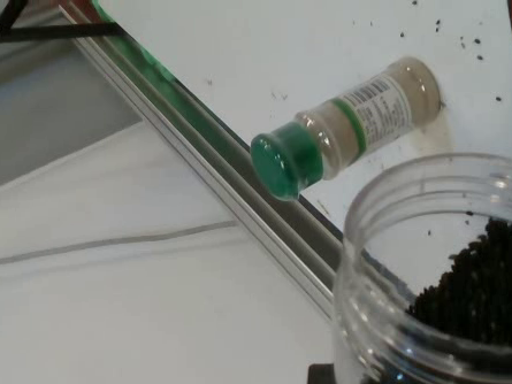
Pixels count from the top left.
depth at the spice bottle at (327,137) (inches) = 14
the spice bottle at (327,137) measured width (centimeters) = 3
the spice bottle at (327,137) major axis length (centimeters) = 11
